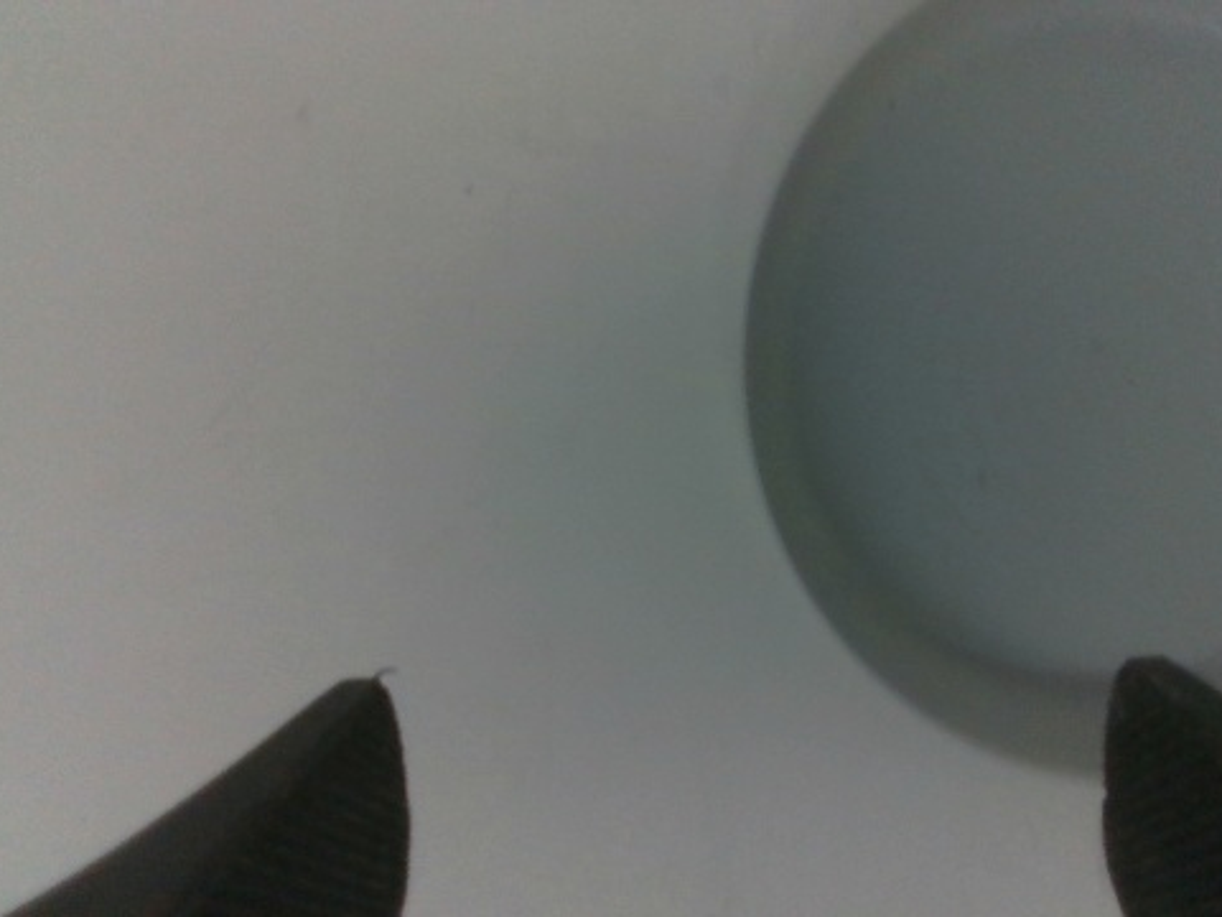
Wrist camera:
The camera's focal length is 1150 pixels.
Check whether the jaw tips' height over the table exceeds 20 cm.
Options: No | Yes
No
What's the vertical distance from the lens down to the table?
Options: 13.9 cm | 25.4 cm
25.4 cm
